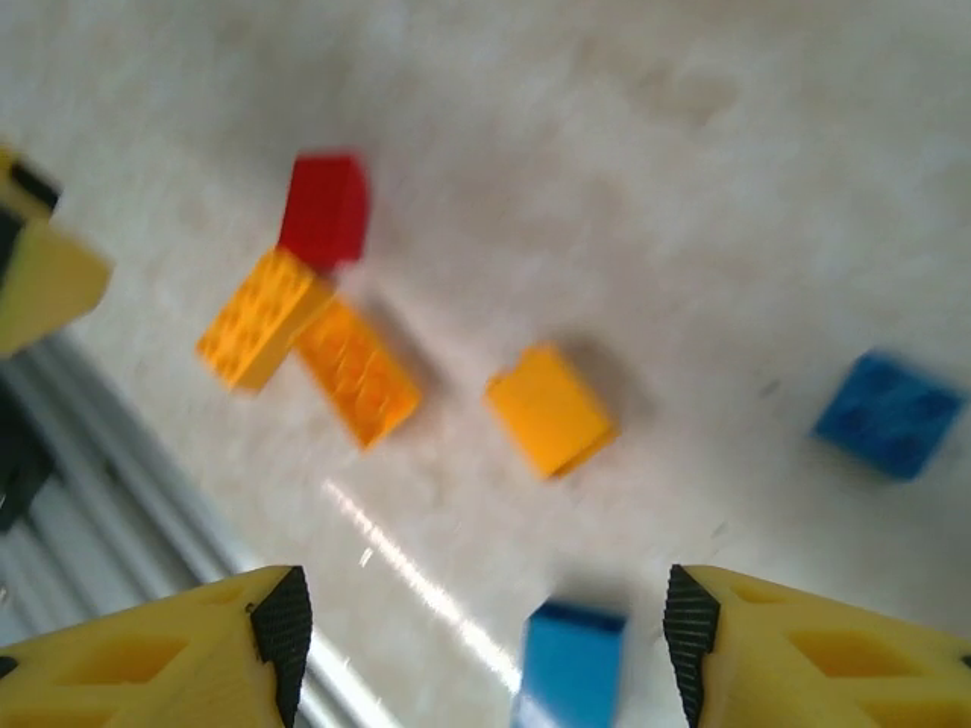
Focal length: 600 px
**If I add a logo on one half, which half keeps it off the blue lego at column 891, row 413, right or left?
A: left B: right**
A

**For a person standing opposite the camera and facing it, which side of the red lego at column 328, row 200 is the blue lego at column 891, row 413 on from their point of view, right or left?
A: right B: left**
B

**Sliding a ruler held flat across the picture from its top edge downward, which of the red lego at column 328, row 200 or the blue lego at column 891, row 413 does the ruler reach first?
A: the red lego B: the blue lego**
A

**Would tapping the red lego at column 328, row 200 from the right move it closer to the middle of the image?
A: no B: yes**
A

